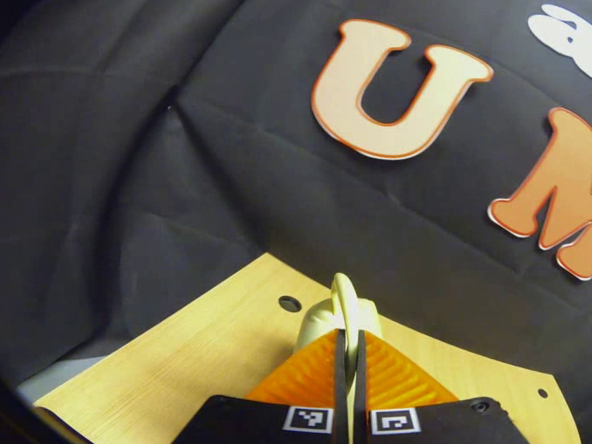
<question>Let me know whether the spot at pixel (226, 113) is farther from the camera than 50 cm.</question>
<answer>Yes.</answer>
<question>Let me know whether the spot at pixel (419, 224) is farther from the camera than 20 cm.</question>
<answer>Yes.</answer>
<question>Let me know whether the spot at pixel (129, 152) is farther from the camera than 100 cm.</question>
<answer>No.</answer>
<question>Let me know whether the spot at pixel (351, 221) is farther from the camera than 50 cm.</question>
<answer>Yes.</answer>
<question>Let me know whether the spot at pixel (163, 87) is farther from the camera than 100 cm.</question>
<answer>No.</answer>
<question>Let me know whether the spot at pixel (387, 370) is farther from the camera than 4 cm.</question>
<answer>Yes.</answer>
